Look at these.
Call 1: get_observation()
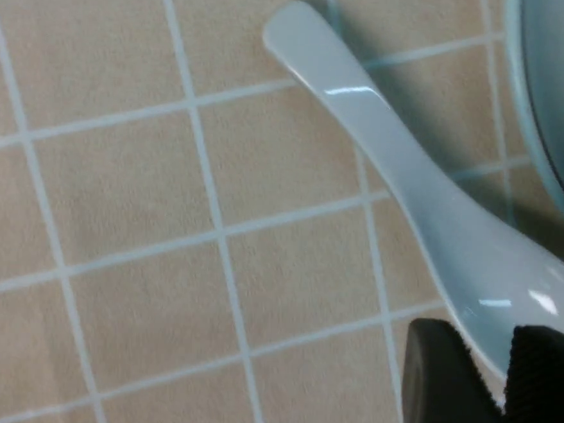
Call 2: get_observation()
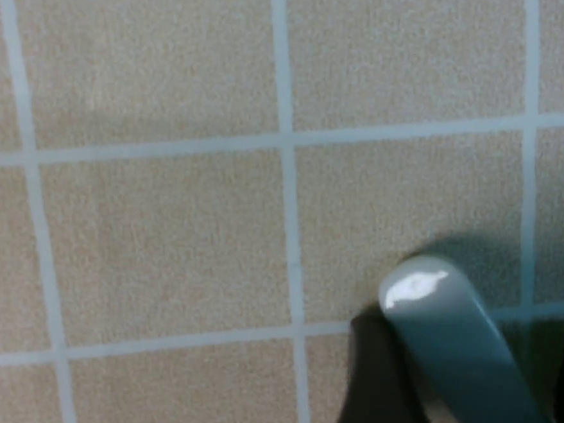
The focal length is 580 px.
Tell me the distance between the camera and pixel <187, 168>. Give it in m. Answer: About 0.102 m.
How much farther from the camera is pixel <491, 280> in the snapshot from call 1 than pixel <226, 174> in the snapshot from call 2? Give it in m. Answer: 0.082 m.
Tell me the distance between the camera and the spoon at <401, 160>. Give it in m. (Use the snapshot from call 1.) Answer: About 0.166 m.
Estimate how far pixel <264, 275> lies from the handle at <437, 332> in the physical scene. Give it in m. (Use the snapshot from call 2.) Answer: About 0.032 m.
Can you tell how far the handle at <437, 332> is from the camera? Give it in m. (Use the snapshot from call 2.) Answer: About 0.102 m.
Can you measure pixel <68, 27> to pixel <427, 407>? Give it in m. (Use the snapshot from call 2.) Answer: About 0.096 m.
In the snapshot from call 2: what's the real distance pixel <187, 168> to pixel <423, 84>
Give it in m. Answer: About 0.044 m.
